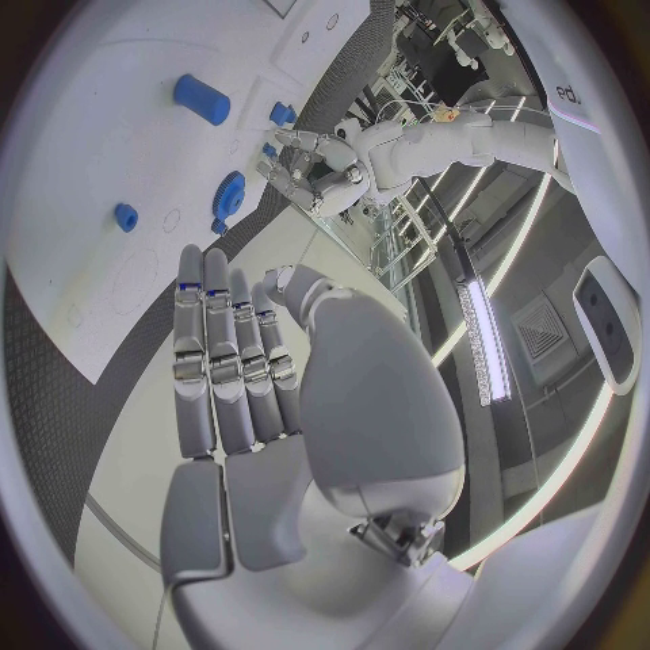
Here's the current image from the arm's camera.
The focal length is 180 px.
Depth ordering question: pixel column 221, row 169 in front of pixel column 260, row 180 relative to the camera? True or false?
True.
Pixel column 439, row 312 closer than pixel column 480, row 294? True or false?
False.
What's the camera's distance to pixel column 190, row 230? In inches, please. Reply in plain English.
Roughly 7.7 in.
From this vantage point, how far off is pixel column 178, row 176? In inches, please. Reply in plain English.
4.7 in or so.
